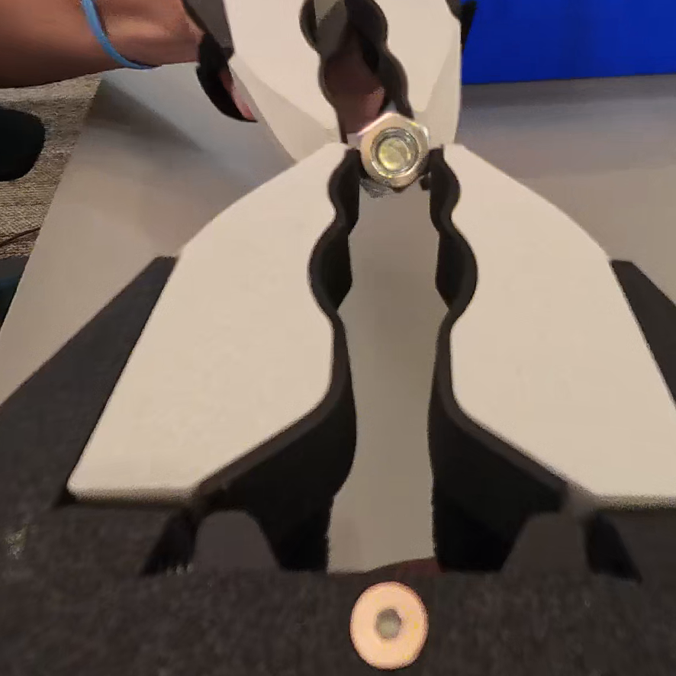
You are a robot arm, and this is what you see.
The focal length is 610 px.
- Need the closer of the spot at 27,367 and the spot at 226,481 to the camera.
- Looks like the spot at 226,481.
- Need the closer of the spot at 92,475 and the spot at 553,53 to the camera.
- Looks like the spot at 92,475.
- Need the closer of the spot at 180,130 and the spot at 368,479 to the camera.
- Looks like the spot at 368,479.
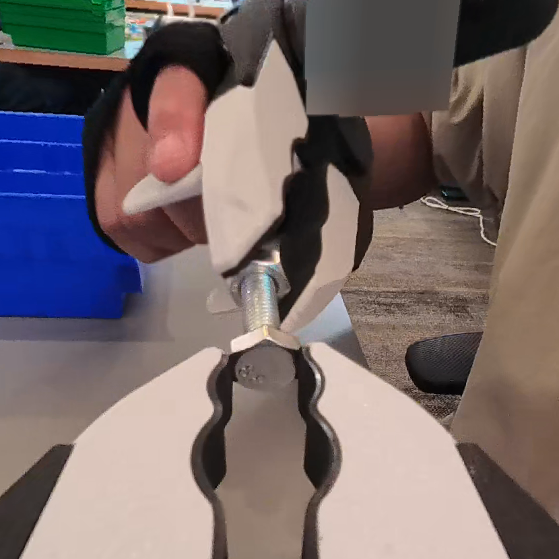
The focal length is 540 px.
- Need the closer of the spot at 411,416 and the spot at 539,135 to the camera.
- Looks like the spot at 411,416.
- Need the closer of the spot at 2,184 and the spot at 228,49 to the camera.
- Looks like the spot at 228,49.
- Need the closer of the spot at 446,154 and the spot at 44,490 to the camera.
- Looks like the spot at 44,490.
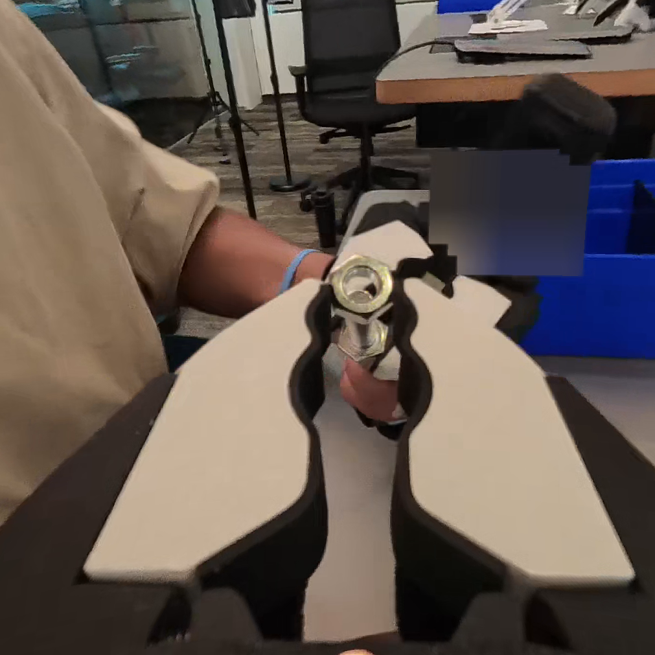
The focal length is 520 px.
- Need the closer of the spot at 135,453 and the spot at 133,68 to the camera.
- Looks like the spot at 135,453.
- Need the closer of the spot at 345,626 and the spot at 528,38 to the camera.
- Looks like the spot at 345,626.
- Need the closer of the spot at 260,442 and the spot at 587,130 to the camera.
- Looks like the spot at 260,442.
